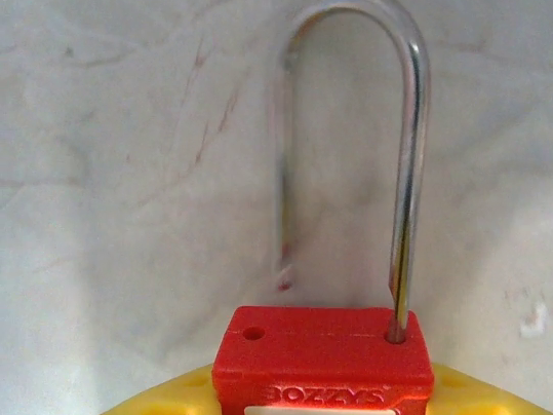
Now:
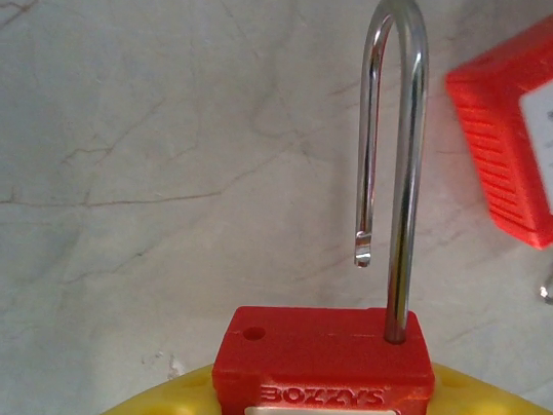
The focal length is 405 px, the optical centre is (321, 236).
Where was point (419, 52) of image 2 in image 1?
moved
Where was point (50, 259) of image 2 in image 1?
[478, 136]
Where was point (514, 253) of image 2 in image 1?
out of view
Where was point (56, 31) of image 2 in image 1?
out of view
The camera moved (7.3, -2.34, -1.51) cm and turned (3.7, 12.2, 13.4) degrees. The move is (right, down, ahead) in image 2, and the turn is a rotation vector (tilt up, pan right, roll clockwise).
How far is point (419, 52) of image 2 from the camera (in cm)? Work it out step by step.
Match in image 1: it moved, so can't triangulate
Depth: about 6.5 cm
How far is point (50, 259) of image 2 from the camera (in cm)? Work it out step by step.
Match in image 1: (478, 136)
Lens distortion: small
Without the rotation = (478, 136) rotated by (-3.7, -12.2, -13.4) degrees = (362, 146)
Parallax in x = 362 - 50 = 312 px
Pixels from centre = 362 - 321 = 41 px
Depth = (focal length * move right - pixels from centre * move ahead) / parallax = (405 * 7.3 - 41 * (-1.51)) / 312 = (2956.5 - (-61.91)) / 312 = 3018.41 / 312 = 9.7 cm
